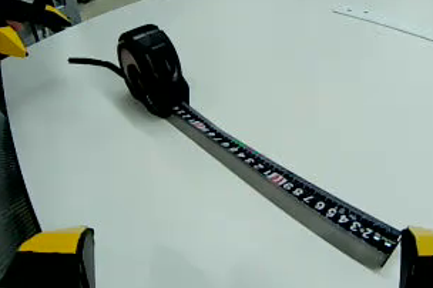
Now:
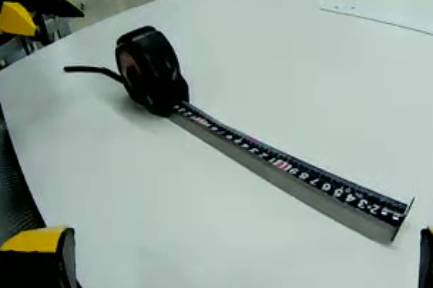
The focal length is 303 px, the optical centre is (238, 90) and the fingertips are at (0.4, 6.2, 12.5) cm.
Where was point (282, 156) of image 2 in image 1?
[278, 168]
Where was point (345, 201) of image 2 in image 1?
[337, 222]
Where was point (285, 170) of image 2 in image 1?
[279, 184]
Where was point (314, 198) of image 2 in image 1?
[306, 216]
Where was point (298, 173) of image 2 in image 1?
[292, 188]
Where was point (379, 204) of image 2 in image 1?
[372, 229]
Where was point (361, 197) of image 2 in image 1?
[354, 219]
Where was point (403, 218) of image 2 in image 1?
[395, 246]
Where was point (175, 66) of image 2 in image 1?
[176, 67]
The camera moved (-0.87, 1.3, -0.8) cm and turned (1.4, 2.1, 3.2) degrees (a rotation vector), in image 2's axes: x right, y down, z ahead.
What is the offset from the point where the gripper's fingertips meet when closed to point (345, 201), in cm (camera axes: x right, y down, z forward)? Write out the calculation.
Match in image 1: (337, 222)
Lens distortion: too large to triangulate
Estimated depth ≈ 19.0 cm
Right of the camera ≈ 7.4 cm
Down from the camera ≈ 7.7 cm
Offset = (right, down, depth) − fingertips = (7.4, 7.7, 19.0) − (0.4, 6.2, 12.5) = (7.0, 1.5, 6.5) cm
If I closed now, would that point be between the fingertips? no
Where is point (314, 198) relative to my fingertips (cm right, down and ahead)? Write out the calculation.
Match in image 1: (306, 216)
Lens distortion: too large to triangulate
Estimated depth ≈ 20.6 cm
Right of the camera ≈ 5.5 cm
Down from the camera ≈ 7.9 cm
Offset = (right, down, depth) − fingertips = (5.5, 7.9, 20.6) − (0.4, 6.2, 12.5) = (5.1, 1.7, 8.1) cm
If I closed now, would that point be between the fingertips? no
